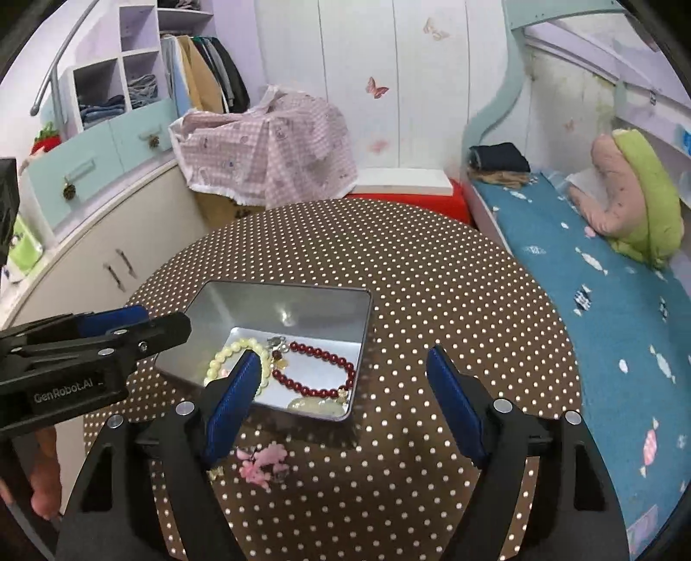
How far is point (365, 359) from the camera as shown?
0.723 ft

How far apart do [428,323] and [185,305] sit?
282 mm

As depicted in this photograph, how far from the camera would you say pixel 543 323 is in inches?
8.49

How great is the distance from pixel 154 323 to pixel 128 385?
0.189m

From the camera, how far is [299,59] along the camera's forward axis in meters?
1.082

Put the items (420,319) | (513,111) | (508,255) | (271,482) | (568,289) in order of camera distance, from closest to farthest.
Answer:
1. (271,482)
2. (420,319)
3. (508,255)
4. (568,289)
5. (513,111)

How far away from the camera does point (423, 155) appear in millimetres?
1396

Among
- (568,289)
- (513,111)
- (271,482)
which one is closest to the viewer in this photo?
(271,482)

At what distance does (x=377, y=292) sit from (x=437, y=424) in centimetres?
14.9

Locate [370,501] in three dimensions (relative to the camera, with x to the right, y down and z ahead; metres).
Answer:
(0.020, 0.141, 0.134)

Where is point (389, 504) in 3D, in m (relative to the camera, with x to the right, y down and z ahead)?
(0.032, 0.143, 0.130)

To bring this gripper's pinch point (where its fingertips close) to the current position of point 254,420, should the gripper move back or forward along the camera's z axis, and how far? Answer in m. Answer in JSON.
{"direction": "forward", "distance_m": 0.031}

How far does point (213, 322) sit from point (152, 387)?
0.105m

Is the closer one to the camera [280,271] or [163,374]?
[163,374]

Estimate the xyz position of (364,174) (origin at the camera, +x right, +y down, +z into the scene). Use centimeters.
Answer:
(13.7, -63.6, 142.3)

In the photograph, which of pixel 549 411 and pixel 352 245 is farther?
pixel 352 245

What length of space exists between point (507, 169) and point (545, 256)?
0.636m

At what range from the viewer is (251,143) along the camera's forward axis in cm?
76.9

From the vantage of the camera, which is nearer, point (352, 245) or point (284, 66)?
point (352, 245)

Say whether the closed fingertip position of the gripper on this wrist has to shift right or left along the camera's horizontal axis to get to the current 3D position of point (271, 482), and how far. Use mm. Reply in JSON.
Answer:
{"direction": "left", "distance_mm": 50}

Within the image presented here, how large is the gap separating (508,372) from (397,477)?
5.01 inches

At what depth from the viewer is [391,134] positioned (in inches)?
53.05

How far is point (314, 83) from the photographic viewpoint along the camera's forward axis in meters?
1.186

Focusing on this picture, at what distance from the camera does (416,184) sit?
1263 millimetres

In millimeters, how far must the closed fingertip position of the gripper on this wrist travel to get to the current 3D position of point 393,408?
87

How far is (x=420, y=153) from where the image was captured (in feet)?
4.565

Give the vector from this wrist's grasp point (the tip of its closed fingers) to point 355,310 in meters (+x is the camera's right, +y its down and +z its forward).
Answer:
(0.010, -0.019, 0.070)
